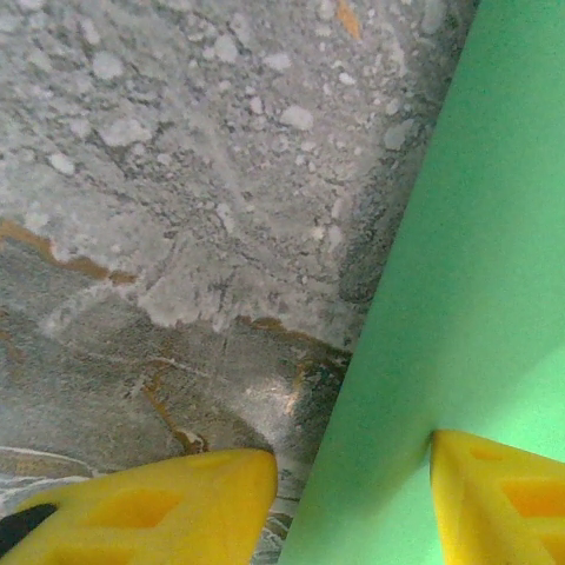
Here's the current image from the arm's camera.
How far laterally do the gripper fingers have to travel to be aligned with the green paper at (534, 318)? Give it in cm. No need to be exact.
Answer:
4 centimetres to the right
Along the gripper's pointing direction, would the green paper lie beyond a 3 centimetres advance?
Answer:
no
